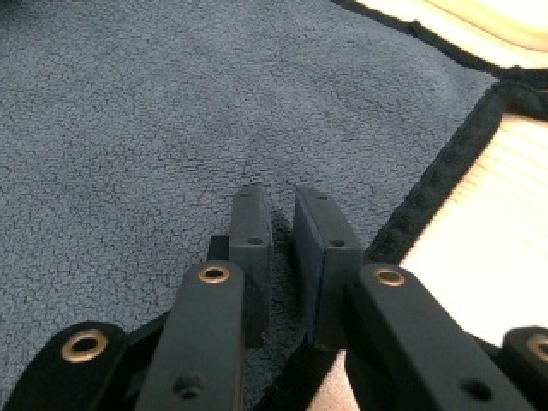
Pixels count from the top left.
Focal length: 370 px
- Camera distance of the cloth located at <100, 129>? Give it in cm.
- about 12.4 centimeters
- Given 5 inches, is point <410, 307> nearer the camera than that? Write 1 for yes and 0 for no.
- 1
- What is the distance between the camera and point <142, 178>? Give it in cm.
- about 11.0 centimeters
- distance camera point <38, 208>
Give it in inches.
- about 4.0 inches
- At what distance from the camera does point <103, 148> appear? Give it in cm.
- about 11.8 centimeters
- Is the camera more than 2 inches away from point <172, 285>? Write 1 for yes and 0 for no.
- 1
